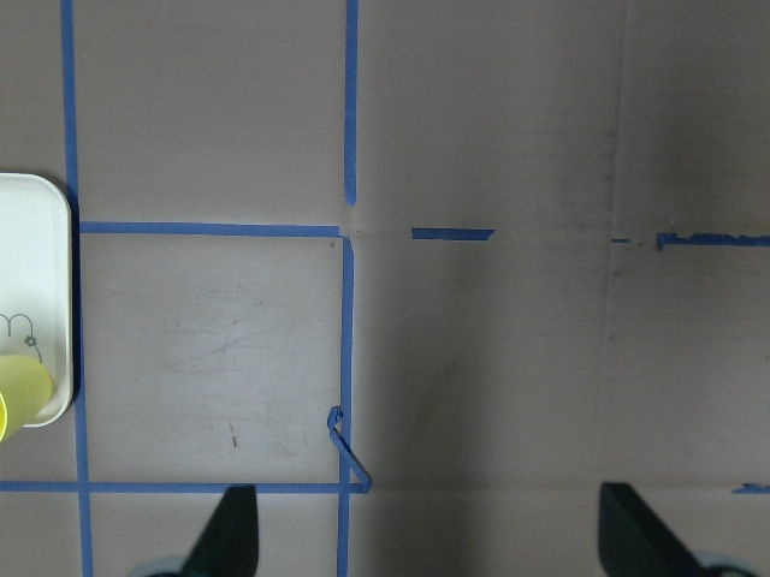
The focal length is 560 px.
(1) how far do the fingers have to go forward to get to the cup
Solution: Around 11.7 inches
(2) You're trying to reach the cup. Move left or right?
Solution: Left
